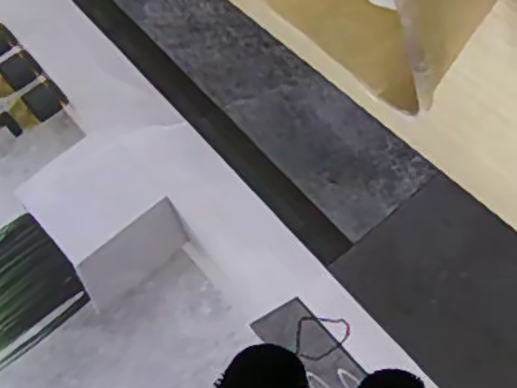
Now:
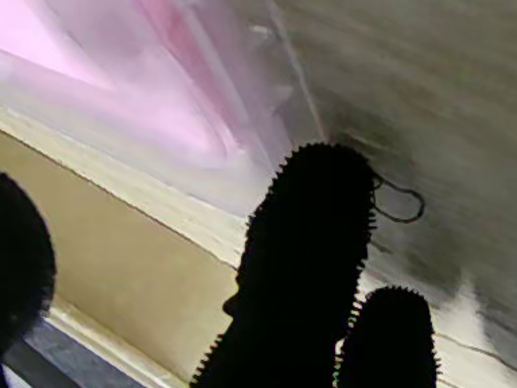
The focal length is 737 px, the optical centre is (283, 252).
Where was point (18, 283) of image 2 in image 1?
on the gripper
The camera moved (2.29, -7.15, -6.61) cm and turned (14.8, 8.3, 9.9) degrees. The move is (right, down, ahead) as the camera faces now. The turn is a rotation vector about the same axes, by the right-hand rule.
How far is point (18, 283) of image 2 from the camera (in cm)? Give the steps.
In image 1: it moves with the camera, so can't triangulate
Depth: about 7.4 cm
